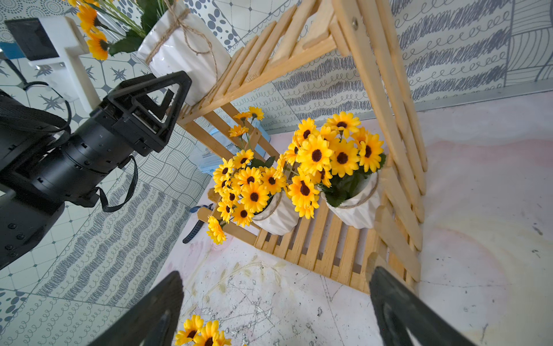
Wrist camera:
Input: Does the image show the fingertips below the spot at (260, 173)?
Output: yes
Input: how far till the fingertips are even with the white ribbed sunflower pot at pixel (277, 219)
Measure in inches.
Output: 8.4 inches
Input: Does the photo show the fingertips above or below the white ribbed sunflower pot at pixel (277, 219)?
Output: below
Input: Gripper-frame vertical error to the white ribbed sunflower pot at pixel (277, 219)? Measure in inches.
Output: 5.6 inches down
